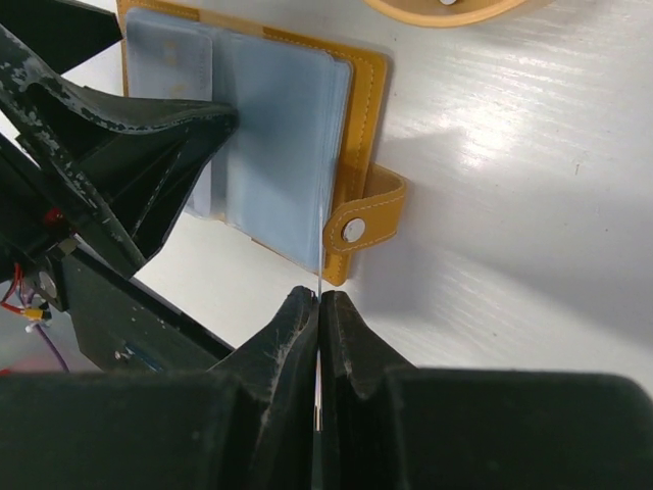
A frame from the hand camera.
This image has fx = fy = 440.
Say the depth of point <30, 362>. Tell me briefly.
Point <30, 362> has a depth from the camera of 25.7 inches.
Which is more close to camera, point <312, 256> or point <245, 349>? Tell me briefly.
Between point <245, 349> and point <312, 256>, the nearer to the camera turns out to be point <245, 349>.
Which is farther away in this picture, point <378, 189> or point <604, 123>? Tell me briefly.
Between point <378, 189> and point <604, 123>, the greater distance from the camera belongs to point <378, 189>.
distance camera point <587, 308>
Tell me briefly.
Point <587, 308> appears at a camera distance of 6.0 inches.
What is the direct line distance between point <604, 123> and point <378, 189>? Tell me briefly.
The distance of point <604, 123> from point <378, 189> is about 3.2 inches.
